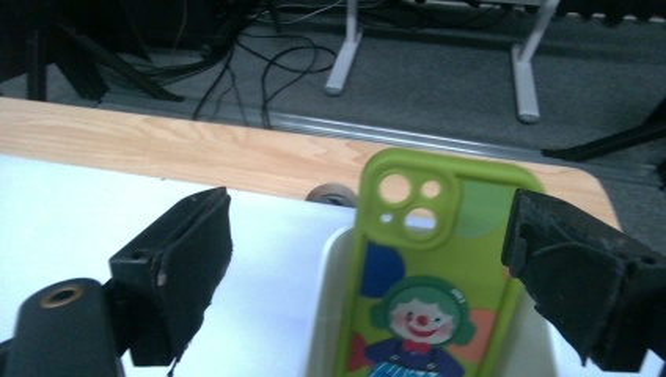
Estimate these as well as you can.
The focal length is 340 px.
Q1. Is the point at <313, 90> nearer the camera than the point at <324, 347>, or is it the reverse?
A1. The point at <324, 347> is nearer the lens.

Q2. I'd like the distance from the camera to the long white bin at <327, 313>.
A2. It's 15.4 cm away.

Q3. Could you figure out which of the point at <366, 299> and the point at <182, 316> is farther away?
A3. It's the point at <366, 299>.

